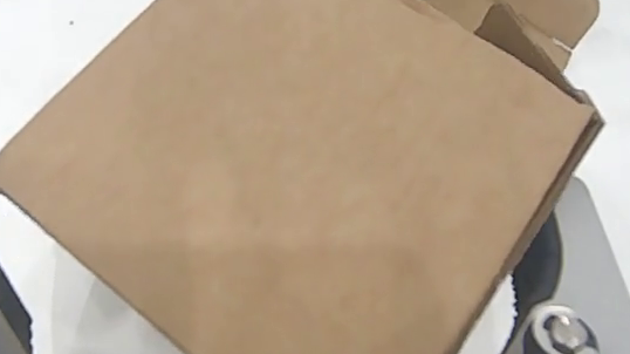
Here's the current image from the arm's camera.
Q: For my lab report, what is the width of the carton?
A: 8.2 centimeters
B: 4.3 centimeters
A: A
